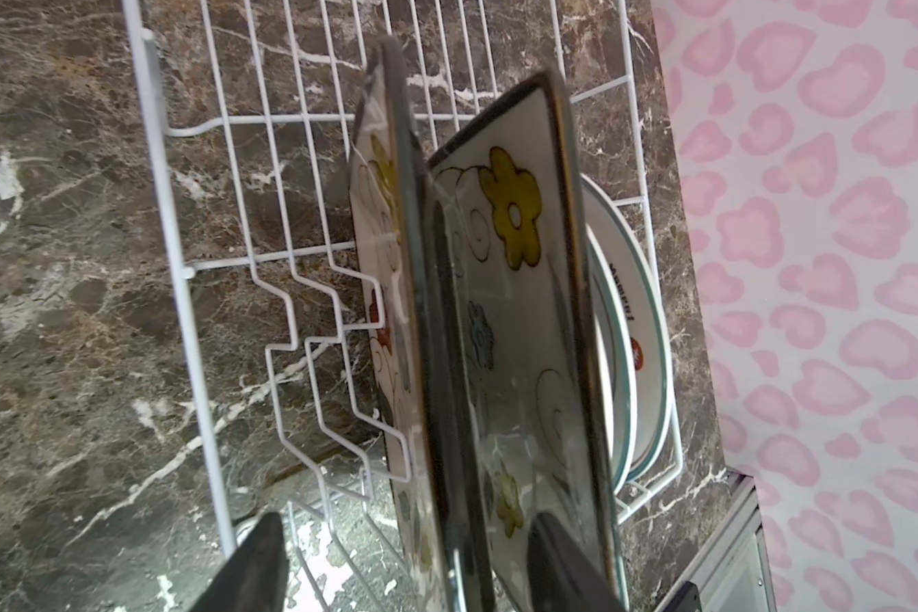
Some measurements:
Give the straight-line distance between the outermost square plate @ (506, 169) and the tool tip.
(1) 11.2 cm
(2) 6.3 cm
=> 1
